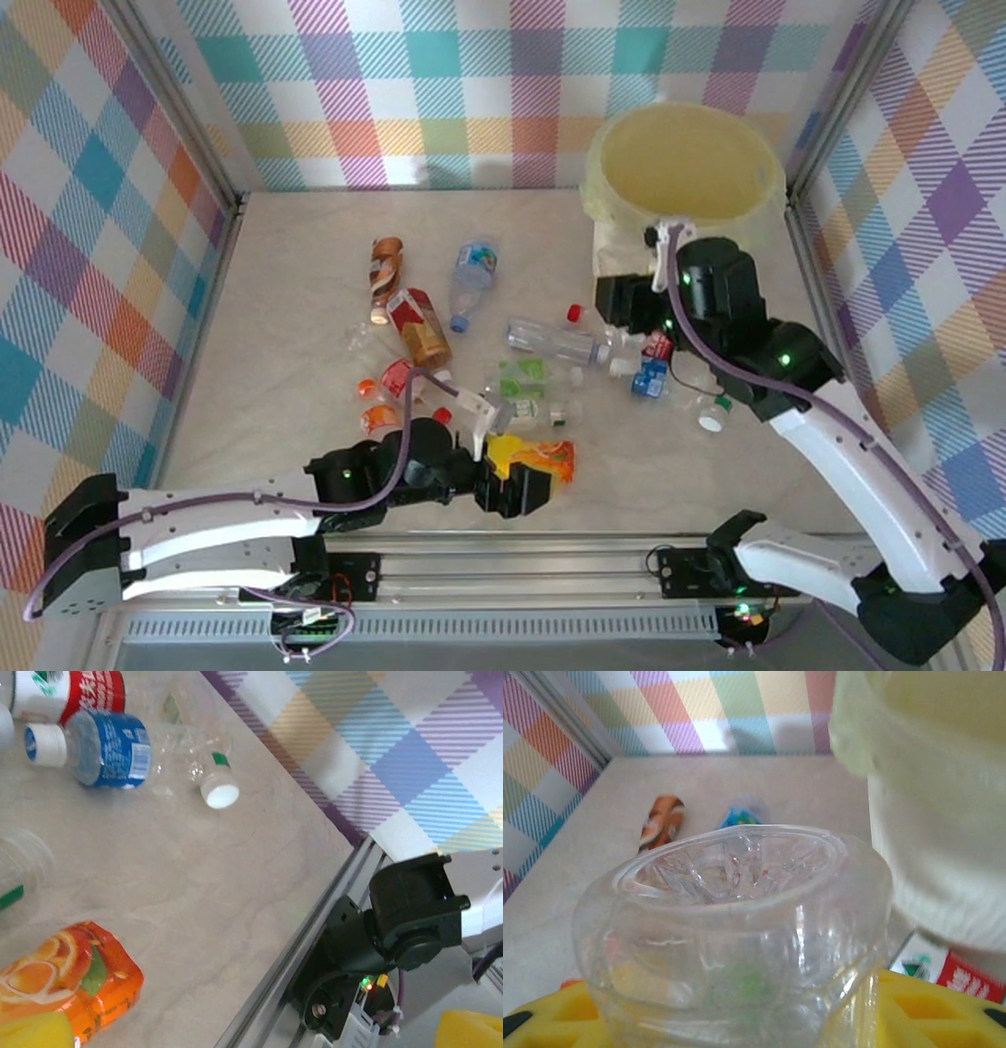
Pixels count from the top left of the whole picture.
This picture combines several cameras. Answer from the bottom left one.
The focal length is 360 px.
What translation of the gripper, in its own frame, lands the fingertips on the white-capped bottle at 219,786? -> Left 33 millimeters / up 6 millimeters / forward 327 millimeters.
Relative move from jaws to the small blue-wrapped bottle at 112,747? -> Left 112 millimeters / up 51 millimeters / forward 248 millimeters.
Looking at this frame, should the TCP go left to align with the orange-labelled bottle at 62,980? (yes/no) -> Yes.
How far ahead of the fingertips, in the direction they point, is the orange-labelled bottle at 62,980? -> ~76 millimeters.
